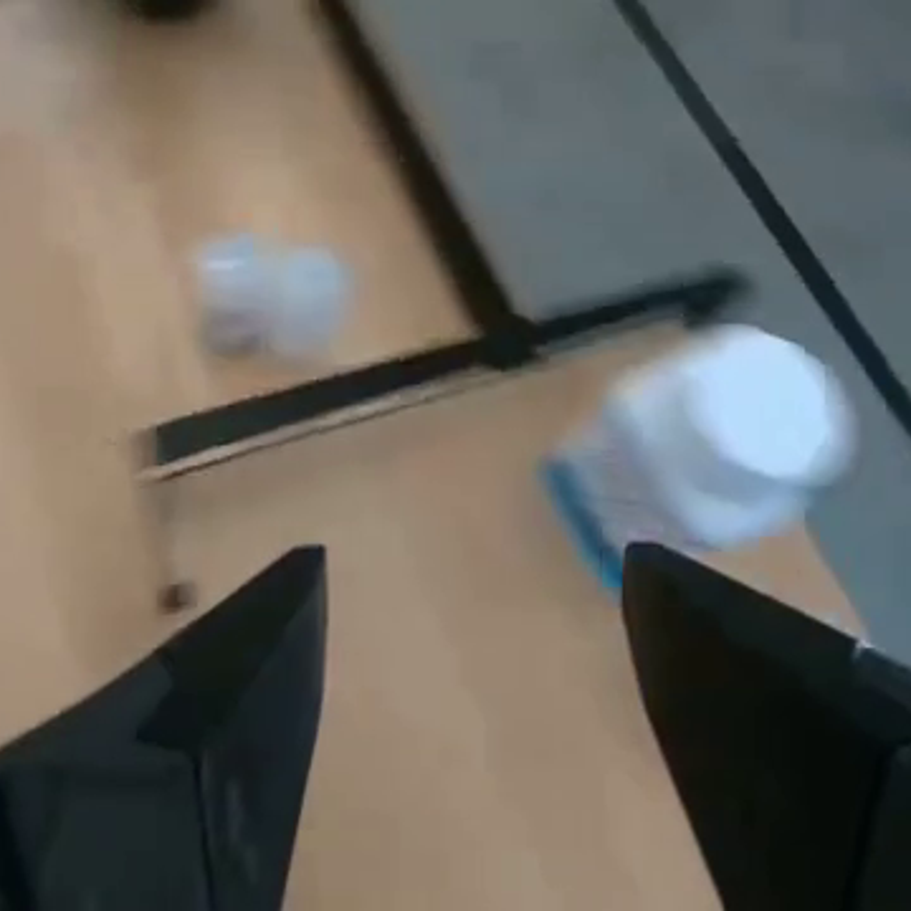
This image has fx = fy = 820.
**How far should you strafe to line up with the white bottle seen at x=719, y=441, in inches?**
2.4in to the right, approximately.

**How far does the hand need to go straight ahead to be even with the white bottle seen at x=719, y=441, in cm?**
I'd say 7.5cm.

